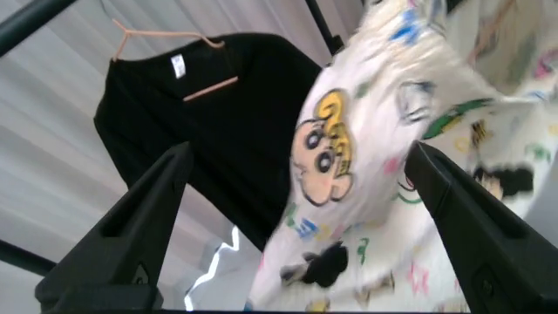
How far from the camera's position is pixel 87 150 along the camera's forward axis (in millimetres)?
811

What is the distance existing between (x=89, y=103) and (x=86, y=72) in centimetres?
8.3

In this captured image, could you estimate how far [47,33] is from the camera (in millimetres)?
699

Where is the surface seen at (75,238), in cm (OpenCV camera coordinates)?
(-60.6, 23.9, 83.2)

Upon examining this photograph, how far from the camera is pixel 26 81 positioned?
0.676 m

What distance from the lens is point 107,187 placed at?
87.3 centimetres

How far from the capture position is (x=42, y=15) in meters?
0.377

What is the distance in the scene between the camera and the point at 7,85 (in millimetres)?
649

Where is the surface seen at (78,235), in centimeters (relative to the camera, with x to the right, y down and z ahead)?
(-59.8, 23.0, 83.7)

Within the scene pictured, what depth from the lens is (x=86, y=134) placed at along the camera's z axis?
0.802 meters

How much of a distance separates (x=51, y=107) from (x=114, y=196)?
31.3cm

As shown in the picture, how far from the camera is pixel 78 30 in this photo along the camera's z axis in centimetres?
74.2

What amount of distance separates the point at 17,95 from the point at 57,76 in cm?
9.7

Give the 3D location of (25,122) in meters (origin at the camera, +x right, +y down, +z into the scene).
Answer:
(-0.633, -0.090, 0.697)

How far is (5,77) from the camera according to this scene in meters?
0.647
